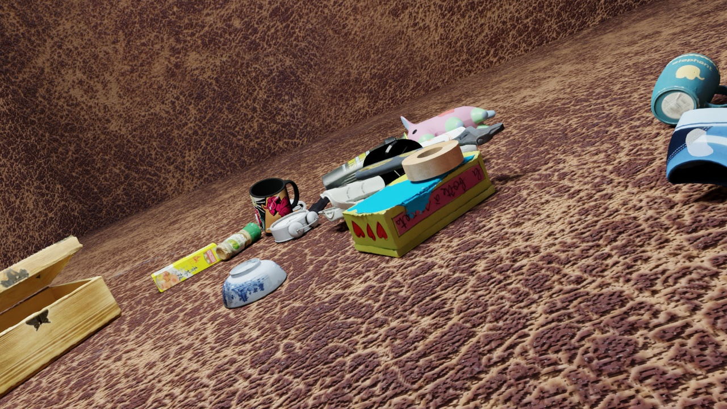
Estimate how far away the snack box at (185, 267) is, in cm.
113.3
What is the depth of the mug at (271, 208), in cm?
119.2
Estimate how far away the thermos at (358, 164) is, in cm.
121.3
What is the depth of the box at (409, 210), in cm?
82.7
